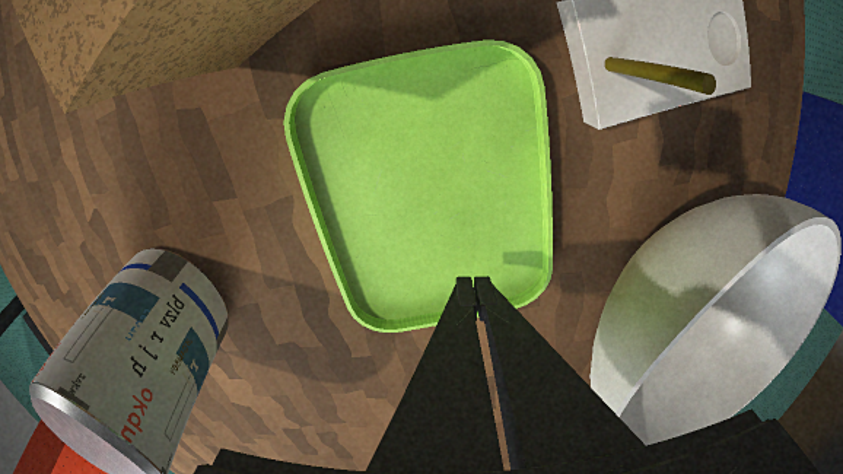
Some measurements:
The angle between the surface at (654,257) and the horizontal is 63°.
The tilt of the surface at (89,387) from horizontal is 90°.
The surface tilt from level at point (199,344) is 90°.
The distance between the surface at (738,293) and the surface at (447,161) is 0.221 meters.
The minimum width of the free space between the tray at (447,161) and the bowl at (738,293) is 0.032 meters.
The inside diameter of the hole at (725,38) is 0.028 meters.
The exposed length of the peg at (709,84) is 0.057 meters.
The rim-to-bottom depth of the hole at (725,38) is 0.003 meters.
